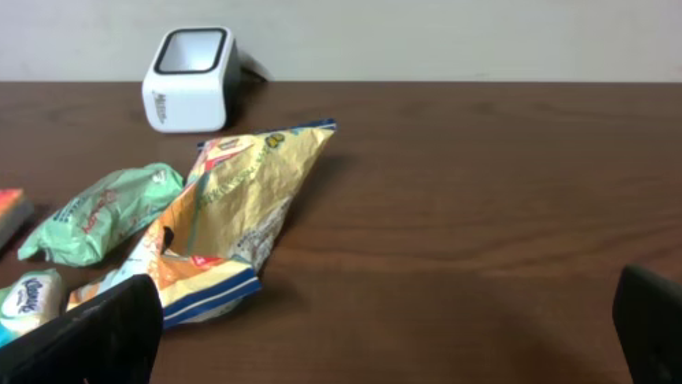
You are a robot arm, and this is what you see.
> By how much, and which way, is the snack bag seen at 118,206 off to the side of the gripper? Give it in m.
0.205 to the left
> How far forward must the end effector still travel before its fingertips draw even with the snack bag seen at 118,206? Give it in m. Digits only.
0.221
